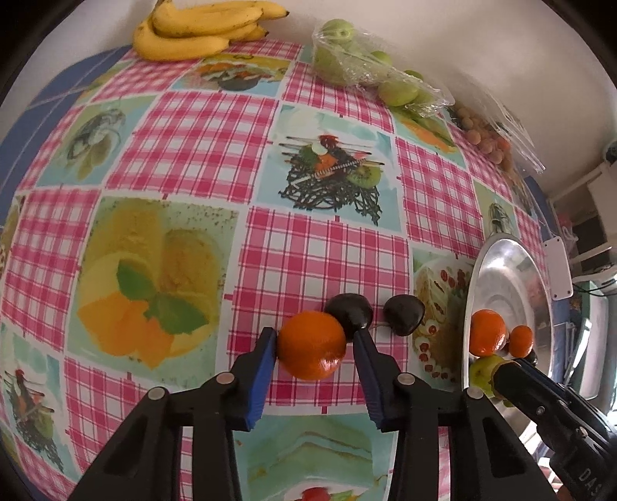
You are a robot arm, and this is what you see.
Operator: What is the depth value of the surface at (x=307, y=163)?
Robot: Roughly 7 in from the viewpoint.
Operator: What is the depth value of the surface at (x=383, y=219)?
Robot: Roughly 7 in from the viewpoint.
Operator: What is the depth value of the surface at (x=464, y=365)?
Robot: Roughly 5 in from the viewpoint.
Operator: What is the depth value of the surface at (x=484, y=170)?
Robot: Roughly 11 in from the viewpoint.
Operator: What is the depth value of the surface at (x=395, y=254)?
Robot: Roughly 7 in from the viewpoint.
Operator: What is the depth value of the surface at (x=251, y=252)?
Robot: Roughly 6 in from the viewpoint.
